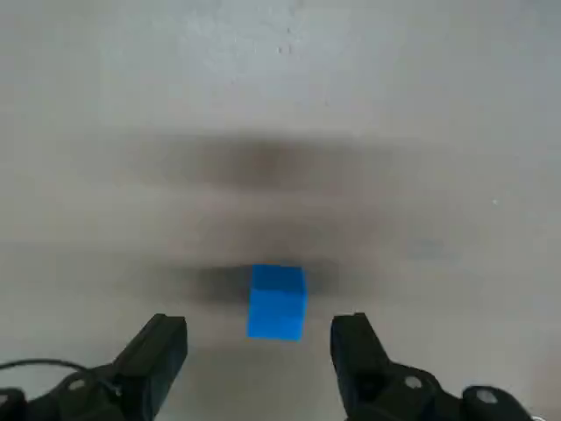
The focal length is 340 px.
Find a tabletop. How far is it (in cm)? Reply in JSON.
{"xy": [421, 201], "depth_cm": 23.1}
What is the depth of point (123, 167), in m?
0.215
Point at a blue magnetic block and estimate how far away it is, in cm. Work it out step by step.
Position in the image: (276, 302)
Edge pixels: (275, 340), (280, 265)
Size in pixels = √((280 − 275)² + (340 − 265)²) = 75 px
Real size ≈ 5.0 cm
Depth = focal length × real size ÷ size in pixels = 340 × 5.0 ÷ 75 = 22.7 cm
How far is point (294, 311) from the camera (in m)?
0.210
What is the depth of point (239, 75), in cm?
20.1
